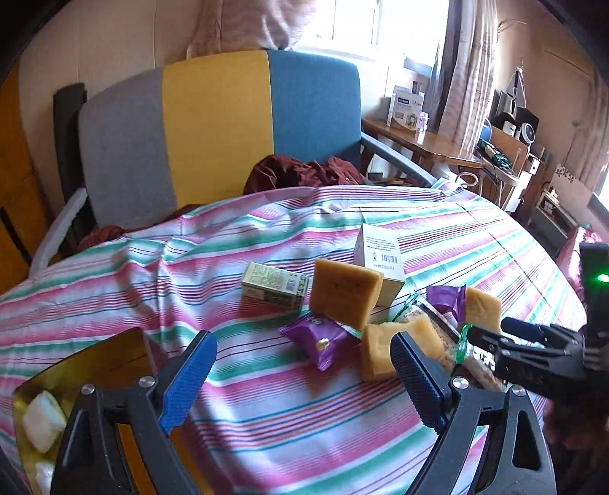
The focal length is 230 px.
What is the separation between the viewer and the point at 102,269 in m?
0.283

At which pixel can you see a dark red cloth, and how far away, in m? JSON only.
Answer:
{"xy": [301, 174], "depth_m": 0.545}

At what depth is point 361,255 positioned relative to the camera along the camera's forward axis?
0.289 meters

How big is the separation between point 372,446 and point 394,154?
0.869 m

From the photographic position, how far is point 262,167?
557 mm

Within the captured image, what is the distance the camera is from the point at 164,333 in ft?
0.727

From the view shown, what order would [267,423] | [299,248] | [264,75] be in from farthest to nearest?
[264,75] → [299,248] → [267,423]

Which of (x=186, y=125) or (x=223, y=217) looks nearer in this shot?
(x=223, y=217)

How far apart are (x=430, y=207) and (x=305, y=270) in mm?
356

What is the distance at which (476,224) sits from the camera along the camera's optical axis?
0.452 meters

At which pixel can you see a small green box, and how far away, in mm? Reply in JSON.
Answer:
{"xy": [274, 283], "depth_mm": 250}

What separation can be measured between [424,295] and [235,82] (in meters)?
0.821

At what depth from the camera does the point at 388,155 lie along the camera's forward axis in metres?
0.746

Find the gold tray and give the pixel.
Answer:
(69, 374)

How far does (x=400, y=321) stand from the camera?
0.233 metres

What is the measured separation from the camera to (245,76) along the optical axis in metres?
0.581

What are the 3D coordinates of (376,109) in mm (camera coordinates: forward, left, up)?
(1060, -418, 893)

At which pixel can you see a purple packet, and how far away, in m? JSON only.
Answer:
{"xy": [320, 336], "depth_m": 0.213}

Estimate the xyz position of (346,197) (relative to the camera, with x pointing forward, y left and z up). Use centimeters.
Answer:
(40.9, -8.0, 12.5)

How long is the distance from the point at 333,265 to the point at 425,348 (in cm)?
12.4

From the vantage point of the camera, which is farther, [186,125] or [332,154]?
[332,154]
